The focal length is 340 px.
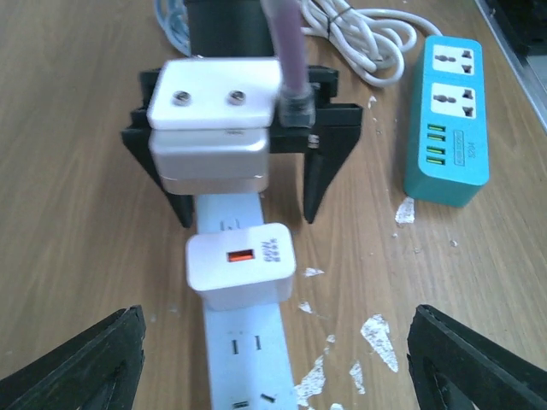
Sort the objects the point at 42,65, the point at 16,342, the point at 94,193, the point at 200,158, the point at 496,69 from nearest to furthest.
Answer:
the point at 200,158 < the point at 16,342 < the point at 94,193 < the point at 496,69 < the point at 42,65

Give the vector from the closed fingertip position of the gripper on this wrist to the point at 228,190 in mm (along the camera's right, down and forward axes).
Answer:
(-18, -41, 37)

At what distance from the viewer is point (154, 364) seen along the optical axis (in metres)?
0.208

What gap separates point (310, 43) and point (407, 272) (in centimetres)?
25.0

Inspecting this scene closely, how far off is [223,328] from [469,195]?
7.54 inches

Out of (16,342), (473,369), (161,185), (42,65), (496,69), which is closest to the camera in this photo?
(473,369)

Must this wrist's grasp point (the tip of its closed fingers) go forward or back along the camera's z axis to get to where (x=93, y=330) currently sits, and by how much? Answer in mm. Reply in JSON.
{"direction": "back", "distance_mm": 19}

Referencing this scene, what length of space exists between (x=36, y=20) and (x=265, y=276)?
43.4cm

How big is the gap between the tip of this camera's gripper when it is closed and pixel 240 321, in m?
0.104

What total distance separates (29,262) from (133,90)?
17.9cm

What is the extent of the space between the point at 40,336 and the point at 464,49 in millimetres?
398

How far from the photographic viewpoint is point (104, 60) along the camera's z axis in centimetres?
34.7

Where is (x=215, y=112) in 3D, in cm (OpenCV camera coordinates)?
(-1.9, -3.3, 11.5)

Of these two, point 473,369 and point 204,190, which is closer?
point 473,369

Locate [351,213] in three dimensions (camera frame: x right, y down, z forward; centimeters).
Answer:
(6.0, 0.3, 25.3)

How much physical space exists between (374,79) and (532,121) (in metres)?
0.140

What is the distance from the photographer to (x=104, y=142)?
0.294m

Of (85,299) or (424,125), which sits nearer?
(85,299)

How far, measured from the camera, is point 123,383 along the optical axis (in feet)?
0.273

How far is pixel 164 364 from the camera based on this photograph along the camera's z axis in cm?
20.8

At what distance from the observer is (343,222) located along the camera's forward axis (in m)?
0.250

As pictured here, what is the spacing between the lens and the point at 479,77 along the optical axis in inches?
10.80

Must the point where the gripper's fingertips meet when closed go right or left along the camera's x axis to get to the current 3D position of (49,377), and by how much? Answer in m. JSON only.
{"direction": "left", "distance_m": 0.040}

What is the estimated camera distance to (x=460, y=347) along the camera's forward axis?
6.7cm

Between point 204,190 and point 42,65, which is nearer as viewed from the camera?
point 204,190

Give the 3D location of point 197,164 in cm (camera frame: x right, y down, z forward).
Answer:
(-2.7, -1.6, 11.9)

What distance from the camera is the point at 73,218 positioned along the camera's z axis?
0.851 ft
